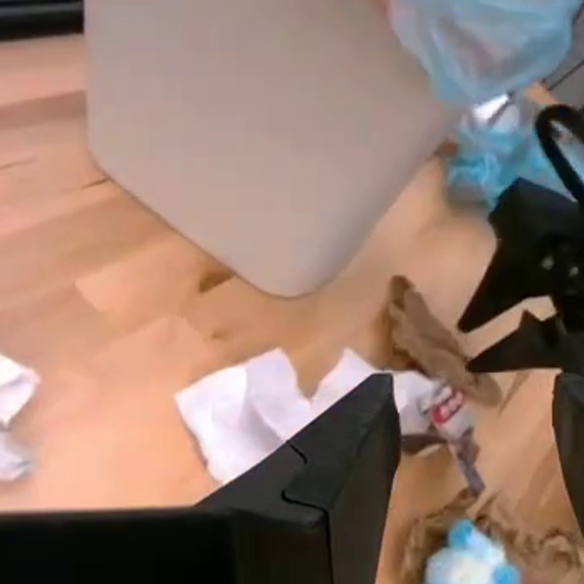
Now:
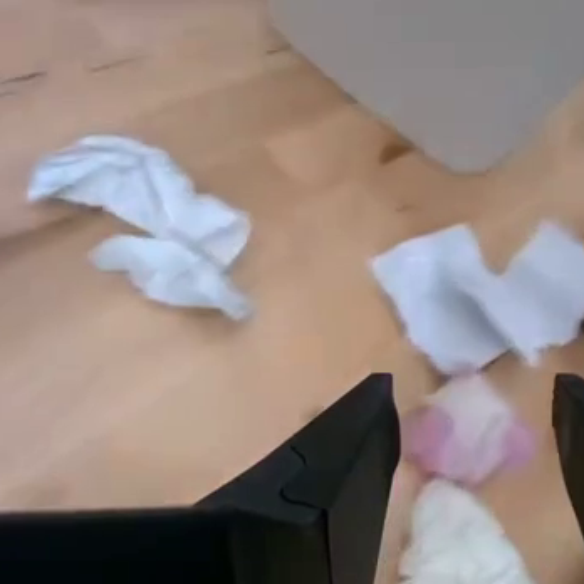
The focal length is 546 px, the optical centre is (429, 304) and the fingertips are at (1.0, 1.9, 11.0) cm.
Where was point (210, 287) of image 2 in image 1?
out of view
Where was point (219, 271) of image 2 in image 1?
out of view
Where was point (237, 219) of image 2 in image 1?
[22, 371]
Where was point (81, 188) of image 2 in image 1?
out of view
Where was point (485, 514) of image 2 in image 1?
out of view
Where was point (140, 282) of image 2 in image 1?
out of view
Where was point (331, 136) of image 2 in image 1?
[148, 268]
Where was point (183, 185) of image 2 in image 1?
out of view
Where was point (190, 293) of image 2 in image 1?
out of view
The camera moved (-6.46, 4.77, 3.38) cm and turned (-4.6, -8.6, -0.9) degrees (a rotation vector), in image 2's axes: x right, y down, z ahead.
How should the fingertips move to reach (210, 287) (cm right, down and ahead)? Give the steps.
Match in image 1: out of view, so can't triangulate
Depth by eye ≈ 23.1 cm
Right of the camera = (x − centre x) × depth / focal length = (210 − 429) × 23.1 / 546 = -9.3 cm
Down from the camera = (y − centre y) × depth / focal length = (287 − 304) × 23.1 / 546 = -0.7 cm
Offset = (right, down, depth) − fingertips = (-9.3, -0.7, 23.1) − (1.0, 1.9, 11.0) = (-10.3, -2.6, 12.1) cm
Would closing now pinch that exact spot? no
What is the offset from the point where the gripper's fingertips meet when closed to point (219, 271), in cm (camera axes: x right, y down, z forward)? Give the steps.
Match in image 1: out of view, so can't triangulate
Depth by eye ≈ 24.0 cm
Right of the camera = (x − centre x) × depth / focal length = (219 − 429) × 24.0 / 546 = -9.2 cm
Down from the camera = (y − centre y) × depth / focal length = (271 − 304) × 24.0 / 546 = -1.5 cm
Offset = (right, down, depth) − fingertips = (-9.2, -1.5, 24.0) − (1.0, 1.9, 11.0) = (-10.2, -3.4, 13.0) cm
Would closing now pinch that exact spot? no
